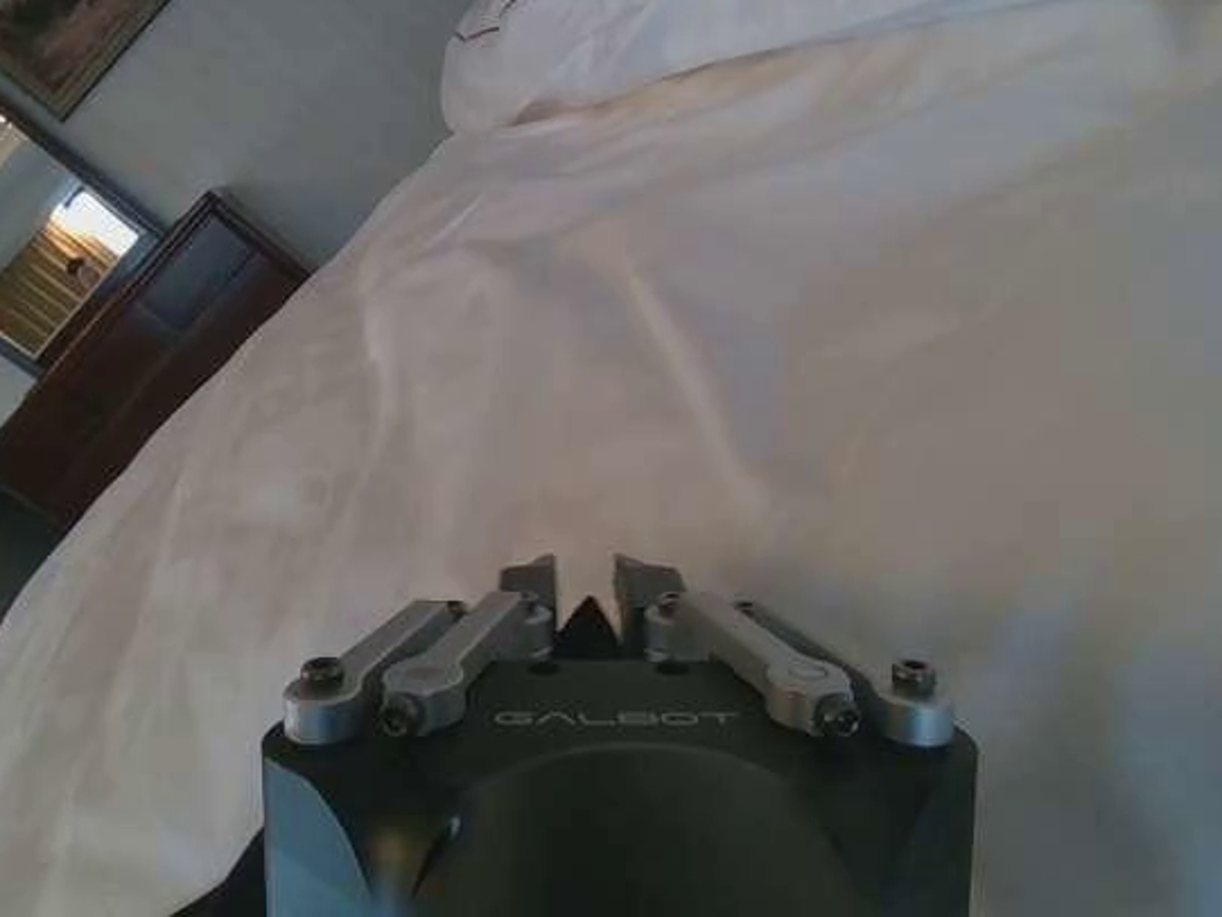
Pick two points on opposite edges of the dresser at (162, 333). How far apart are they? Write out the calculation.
True size ≈ 110.7 cm
Edge pixels: (9, 495), (260, 231)
Size in the image = sqrt((260 - 9)^2 + (495 - 231)^2) = 364 px
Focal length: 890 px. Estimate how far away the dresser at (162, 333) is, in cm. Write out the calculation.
Depth = focal length * true size / size in the image = 890 * 110.7 / 364 = 270.7 cm
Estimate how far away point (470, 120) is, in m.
1.13
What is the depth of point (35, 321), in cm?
294.8
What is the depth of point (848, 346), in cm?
25.6
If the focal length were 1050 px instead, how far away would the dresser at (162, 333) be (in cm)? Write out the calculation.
Depth = focal length * true size / size in the image = 1050 * 110.7 / 364 = 319.3 cm
